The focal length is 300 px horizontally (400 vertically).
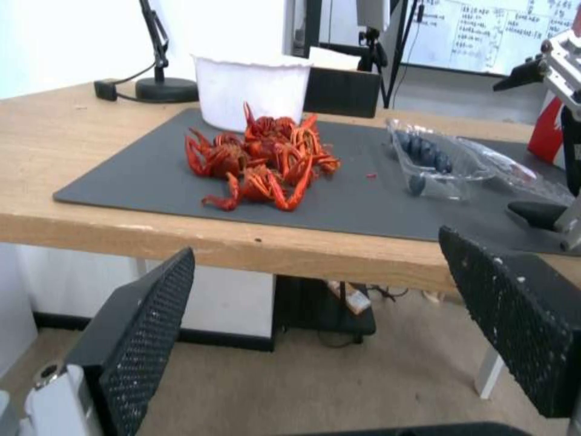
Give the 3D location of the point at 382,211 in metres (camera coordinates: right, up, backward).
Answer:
(0.097, 0.008, -0.313)

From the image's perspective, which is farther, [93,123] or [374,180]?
[93,123]

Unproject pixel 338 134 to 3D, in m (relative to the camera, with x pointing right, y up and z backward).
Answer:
(0.090, 0.122, -0.559)

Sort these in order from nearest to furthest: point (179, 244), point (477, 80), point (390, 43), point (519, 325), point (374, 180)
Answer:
point (519, 325)
point (179, 244)
point (374, 180)
point (390, 43)
point (477, 80)

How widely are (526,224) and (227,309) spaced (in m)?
1.00

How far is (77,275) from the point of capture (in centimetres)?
113.0

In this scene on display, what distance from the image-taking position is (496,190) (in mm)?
388

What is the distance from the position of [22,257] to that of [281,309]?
39.43 inches

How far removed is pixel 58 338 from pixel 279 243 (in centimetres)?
136.0

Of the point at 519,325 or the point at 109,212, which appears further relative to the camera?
the point at 109,212

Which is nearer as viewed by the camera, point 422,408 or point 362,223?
point 362,223

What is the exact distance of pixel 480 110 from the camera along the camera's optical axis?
2760 millimetres

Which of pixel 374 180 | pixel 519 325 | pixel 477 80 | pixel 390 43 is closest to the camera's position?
pixel 519 325

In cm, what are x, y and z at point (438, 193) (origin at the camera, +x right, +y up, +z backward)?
(17.9, 2.5, -35.5)

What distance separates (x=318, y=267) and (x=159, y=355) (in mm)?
178

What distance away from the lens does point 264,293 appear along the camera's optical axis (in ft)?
3.62

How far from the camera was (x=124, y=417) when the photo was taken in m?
0.07

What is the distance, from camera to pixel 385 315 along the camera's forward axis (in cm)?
139.3

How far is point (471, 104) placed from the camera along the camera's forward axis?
9.014 ft

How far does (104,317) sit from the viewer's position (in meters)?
0.08

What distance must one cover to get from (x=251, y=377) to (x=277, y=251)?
95.0 cm

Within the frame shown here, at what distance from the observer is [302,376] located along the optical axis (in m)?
1.11

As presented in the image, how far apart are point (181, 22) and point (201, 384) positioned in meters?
0.89
